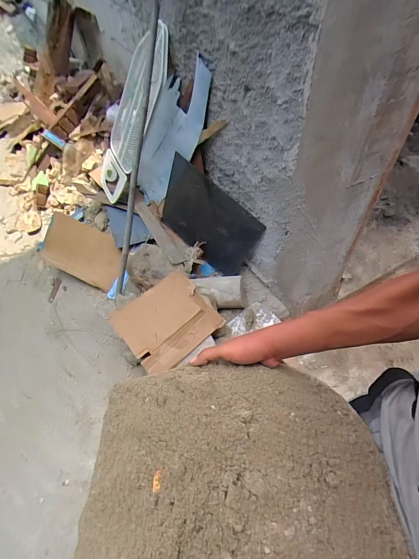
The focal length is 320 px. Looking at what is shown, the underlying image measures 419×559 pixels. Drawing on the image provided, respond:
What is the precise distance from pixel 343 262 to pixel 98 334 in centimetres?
108.7

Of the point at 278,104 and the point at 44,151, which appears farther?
the point at 44,151

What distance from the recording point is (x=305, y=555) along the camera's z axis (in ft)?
1.121

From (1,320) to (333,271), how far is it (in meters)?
1.554

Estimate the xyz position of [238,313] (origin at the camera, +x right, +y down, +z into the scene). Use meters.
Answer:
(0.132, 0.155, 1.461)

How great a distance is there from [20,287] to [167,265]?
32.15 inches

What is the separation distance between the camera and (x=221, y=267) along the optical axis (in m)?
1.580

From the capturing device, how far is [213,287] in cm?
141.6

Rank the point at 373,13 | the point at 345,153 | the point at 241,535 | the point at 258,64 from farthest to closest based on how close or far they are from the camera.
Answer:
the point at 258,64, the point at 345,153, the point at 373,13, the point at 241,535

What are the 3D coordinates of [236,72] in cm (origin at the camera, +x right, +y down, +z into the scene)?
(8.0, -61.4, 94.9)

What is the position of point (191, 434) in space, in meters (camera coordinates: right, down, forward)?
(-0.023, 0.196, 0.405)

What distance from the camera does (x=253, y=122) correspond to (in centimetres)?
100.8

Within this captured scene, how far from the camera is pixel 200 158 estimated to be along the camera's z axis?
143.5cm

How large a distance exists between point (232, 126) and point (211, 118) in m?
0.127

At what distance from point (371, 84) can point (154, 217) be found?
1134 millimetres

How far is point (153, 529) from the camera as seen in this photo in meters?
0.351

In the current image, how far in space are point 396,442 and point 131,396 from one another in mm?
368

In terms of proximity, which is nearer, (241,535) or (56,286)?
(241,535)

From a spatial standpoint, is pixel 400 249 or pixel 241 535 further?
pixel 400 249

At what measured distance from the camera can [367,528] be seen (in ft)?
1.248

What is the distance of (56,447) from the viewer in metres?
1.240

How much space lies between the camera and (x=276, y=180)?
3.448 ft

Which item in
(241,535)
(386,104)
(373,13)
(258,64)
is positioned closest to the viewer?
(241,535)
